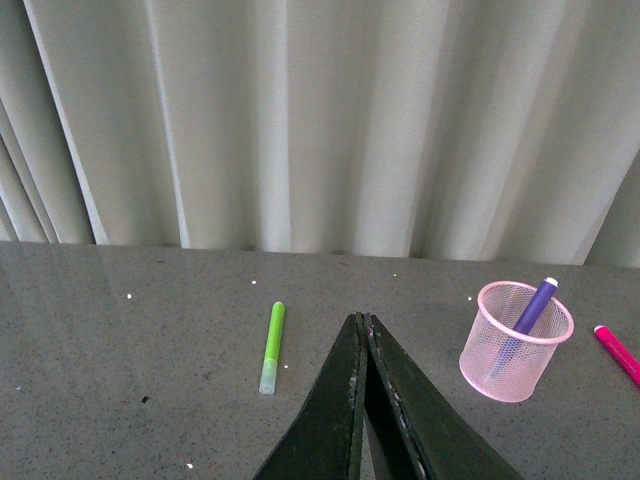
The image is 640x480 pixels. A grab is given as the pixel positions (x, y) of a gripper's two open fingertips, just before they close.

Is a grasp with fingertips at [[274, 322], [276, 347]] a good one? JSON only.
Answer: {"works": false, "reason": "too_narrow"}

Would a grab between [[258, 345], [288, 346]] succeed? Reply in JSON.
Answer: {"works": true}

